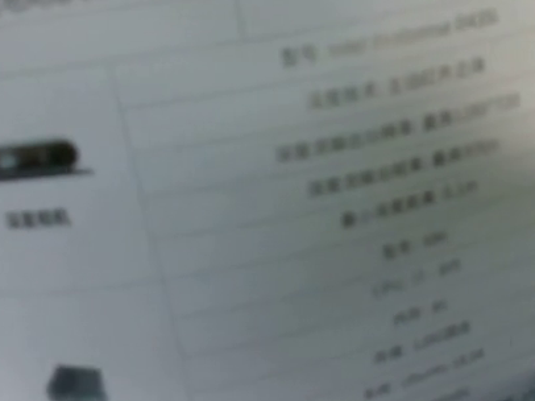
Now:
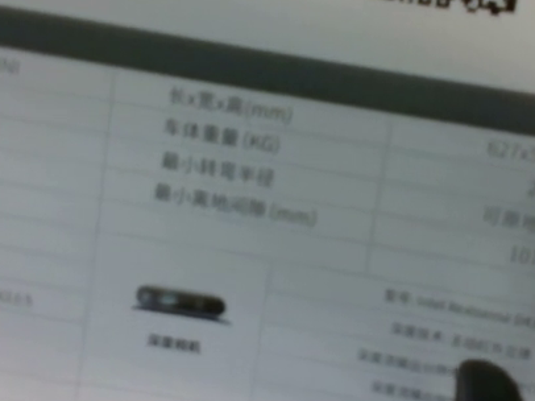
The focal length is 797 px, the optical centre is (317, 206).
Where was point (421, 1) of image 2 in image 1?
out of view
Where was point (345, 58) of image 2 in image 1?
out of view
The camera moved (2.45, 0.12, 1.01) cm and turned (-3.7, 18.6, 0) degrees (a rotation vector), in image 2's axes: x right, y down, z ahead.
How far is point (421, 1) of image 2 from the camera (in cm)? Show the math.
Same point in image 1: out of view, so can't triangulate
Depth ≈ 12.0 cm
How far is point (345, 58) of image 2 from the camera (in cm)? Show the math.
Same point in image 1: out of view, so can't triangulate
Depth ≈ 12.2 cm
